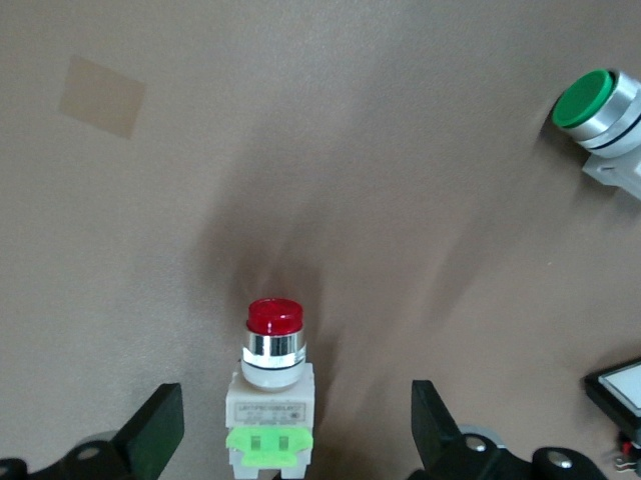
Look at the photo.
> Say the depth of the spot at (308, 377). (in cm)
Maybe 17.4 centimeters.
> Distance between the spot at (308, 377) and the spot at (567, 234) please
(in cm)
Best guess: 13.8 centimeters.
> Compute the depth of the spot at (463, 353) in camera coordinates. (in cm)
It's roughly 19.2 centimeters from the lens.
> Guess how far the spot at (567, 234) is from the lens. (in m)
About 0.182 meters.
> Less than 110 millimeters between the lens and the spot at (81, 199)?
no
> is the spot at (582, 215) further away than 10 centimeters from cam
yes
